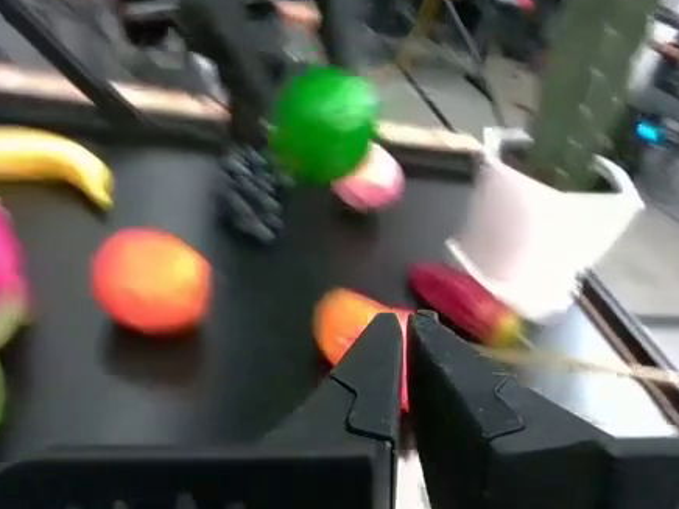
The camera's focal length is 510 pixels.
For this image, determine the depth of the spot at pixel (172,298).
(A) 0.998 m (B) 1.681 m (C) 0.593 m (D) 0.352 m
(D)

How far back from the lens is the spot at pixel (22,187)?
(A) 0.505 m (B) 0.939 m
(A)

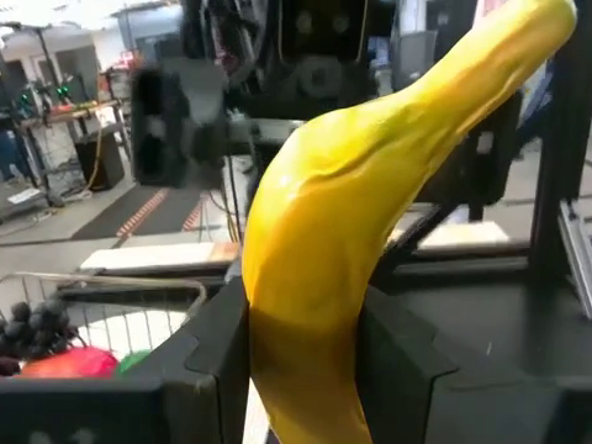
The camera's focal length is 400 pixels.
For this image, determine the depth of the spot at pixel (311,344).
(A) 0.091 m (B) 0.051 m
(A)

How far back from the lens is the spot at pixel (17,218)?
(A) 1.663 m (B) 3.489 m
(B)

